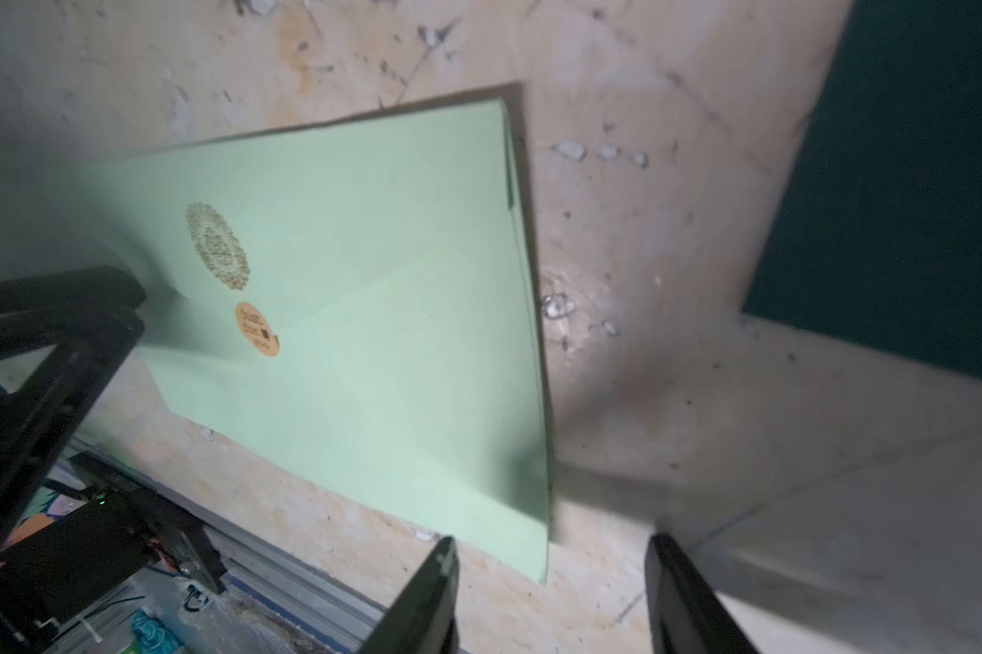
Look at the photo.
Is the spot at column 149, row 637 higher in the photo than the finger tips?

no

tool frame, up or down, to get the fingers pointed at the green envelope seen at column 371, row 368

up

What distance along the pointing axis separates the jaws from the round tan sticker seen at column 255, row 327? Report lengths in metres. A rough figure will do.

0.06

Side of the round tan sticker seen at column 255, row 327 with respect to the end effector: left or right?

left

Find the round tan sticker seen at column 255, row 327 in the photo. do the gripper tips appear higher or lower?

lower

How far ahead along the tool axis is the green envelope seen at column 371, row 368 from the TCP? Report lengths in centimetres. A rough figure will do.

3

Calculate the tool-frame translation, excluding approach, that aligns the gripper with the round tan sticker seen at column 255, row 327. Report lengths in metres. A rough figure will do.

left by 0.10, up by 0.03

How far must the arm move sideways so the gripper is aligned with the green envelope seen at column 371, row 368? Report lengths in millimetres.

left by 50

